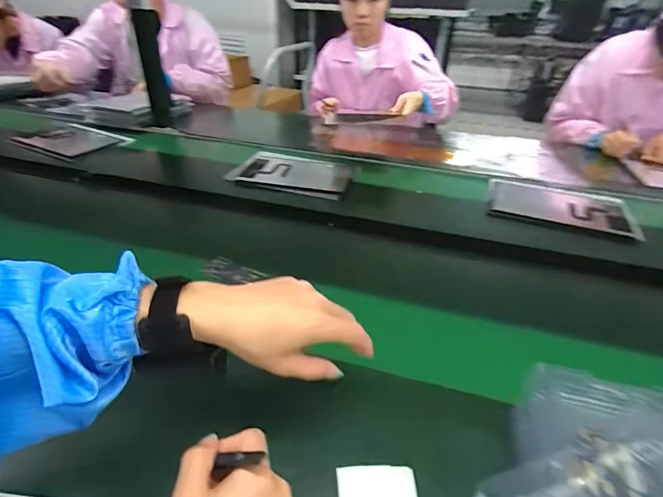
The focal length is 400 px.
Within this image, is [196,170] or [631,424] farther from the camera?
[196,170]

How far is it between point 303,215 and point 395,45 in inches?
32.20

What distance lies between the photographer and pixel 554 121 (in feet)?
4.267

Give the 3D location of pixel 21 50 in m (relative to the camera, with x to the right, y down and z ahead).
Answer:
(-1.417, -0.904, 1.812)

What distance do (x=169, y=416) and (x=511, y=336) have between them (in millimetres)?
414

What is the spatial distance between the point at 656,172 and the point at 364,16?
936 millimetres

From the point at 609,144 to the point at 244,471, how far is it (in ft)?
4.077

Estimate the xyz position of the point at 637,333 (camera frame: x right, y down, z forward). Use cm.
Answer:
(52.2, 14.5, 69.0)

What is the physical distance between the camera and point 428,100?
1114mm

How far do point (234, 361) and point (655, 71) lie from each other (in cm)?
135.4

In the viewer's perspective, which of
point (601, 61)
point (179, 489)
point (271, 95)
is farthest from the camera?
point (271, 95)

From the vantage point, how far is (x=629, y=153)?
111.0 cm

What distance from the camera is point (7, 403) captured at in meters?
0.287

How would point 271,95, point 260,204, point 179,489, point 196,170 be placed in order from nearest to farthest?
point 179,489
point 260,204
point 196,170
point 271,95

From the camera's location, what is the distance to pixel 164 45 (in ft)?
5.091

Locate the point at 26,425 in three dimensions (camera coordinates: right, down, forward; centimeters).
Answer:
(-22.7, 13.2, 29.5)

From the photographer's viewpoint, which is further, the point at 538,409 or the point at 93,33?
the point at 93,33

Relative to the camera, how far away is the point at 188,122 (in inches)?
55.32

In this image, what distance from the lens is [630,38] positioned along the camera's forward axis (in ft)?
3.750

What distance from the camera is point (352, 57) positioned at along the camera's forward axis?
1375 mm

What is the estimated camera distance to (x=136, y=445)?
16.33 inches

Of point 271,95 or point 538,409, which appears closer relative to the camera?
point 538,409

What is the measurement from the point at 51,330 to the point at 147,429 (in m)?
0.210
